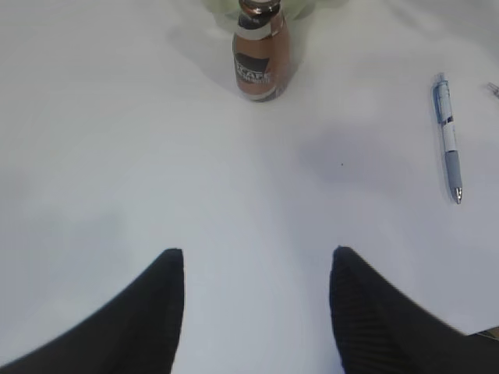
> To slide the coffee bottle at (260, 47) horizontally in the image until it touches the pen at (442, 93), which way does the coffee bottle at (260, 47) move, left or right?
Right.
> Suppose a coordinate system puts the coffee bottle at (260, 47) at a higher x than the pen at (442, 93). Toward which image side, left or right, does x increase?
Left.
